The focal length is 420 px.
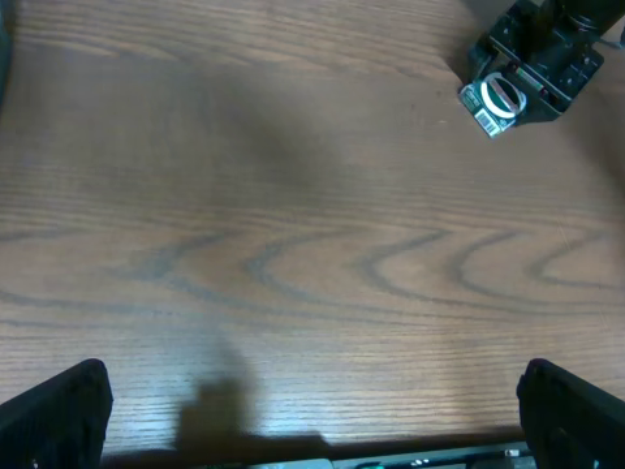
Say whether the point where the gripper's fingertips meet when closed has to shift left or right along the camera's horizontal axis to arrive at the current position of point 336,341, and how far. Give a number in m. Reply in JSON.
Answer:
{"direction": "right", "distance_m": 0.025}

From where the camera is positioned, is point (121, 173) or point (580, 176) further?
point (580, 176)

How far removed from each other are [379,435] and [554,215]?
1.024ft

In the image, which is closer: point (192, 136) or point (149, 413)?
point (149, 413)

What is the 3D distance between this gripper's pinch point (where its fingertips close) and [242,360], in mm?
307

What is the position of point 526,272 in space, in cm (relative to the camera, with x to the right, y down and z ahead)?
(23.4, 4.2, 46.1)

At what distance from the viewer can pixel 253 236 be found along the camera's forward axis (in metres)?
0.409

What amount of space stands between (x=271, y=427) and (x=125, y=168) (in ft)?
0.901

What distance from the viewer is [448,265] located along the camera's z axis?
0.444m

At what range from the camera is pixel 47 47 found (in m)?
0.405

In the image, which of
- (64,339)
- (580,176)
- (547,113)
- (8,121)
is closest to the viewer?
(64,339)

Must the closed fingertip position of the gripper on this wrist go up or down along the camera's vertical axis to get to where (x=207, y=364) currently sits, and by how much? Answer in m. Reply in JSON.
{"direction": "down", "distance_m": 0.083}

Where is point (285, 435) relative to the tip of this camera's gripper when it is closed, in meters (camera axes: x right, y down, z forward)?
(-0.023, 0.148, 0.284)

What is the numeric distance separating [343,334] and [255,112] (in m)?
0.239

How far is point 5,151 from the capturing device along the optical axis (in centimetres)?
37.8

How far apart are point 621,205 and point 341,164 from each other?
34.8 centimetres

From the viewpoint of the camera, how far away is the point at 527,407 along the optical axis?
9.2 centimetres

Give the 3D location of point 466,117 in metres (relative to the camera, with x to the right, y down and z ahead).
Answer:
(0.177, -0.134, 0.486)

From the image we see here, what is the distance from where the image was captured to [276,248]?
0.412 meters

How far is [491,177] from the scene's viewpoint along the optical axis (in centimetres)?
47.6

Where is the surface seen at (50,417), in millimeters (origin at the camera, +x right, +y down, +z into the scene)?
(-49, 34, 79)

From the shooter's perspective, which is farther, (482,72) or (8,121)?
(482,72)

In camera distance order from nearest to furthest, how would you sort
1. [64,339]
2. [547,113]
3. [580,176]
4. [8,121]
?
[64,339], [8,121], [547,113], [580,176]

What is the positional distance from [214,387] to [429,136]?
0.342m

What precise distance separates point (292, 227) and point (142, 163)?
0.510ft

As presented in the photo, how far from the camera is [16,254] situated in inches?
14.32

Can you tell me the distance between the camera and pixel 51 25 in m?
0.410
